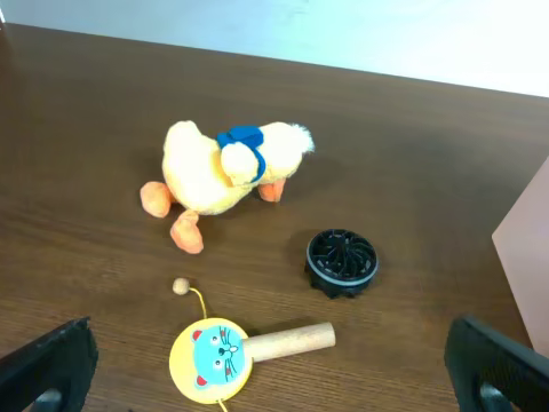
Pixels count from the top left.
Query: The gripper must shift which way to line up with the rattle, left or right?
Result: left
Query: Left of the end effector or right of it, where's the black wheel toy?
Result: right
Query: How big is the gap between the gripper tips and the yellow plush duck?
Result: around 20.0 cm
